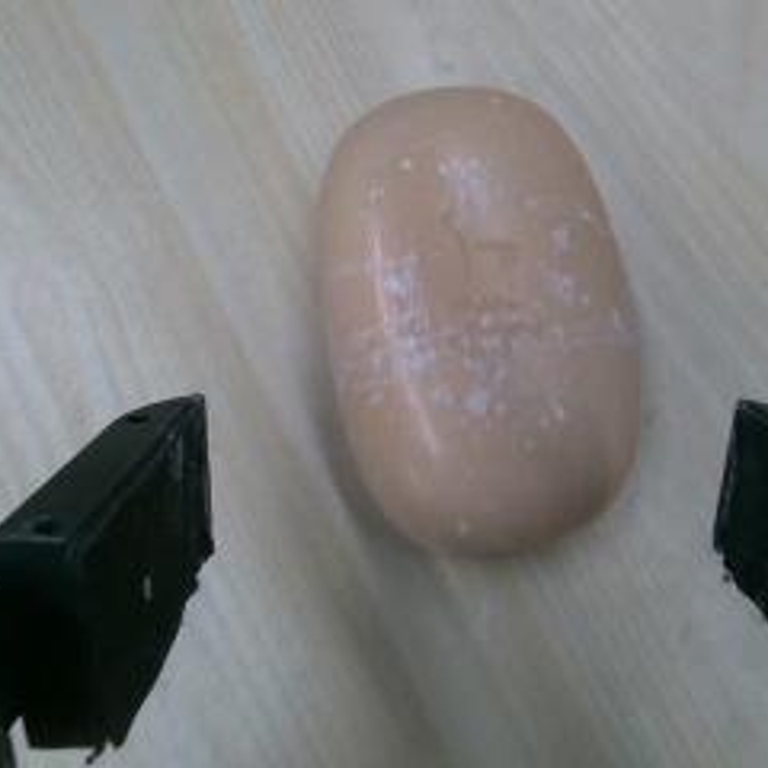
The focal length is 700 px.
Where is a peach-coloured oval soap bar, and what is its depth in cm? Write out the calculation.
Pixel: (475, 292)
Edges: (436, 90), (519, 549)
Apparent size = √((519 − 436)² + (549 − 90)²) = 466 px
Real size ≈ 8.8 cm
Depth = focal length × real size ÷ apparent size = 700 × 8.8 ÷ 466 = 13.2 cm
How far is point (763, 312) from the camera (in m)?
0.15
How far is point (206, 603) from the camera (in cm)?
14.0
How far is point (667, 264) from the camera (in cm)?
15.4
